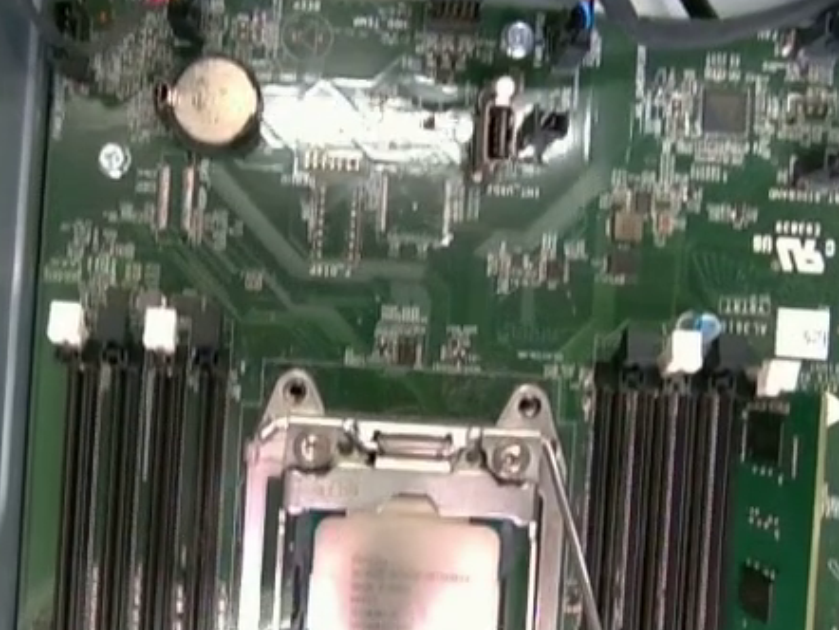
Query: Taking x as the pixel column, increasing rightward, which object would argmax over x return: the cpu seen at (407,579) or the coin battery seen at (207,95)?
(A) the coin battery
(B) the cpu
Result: (B)
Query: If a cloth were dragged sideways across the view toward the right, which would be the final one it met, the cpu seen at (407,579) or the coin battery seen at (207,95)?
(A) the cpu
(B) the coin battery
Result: (A)
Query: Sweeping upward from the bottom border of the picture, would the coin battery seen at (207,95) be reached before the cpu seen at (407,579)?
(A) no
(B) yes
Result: (A)
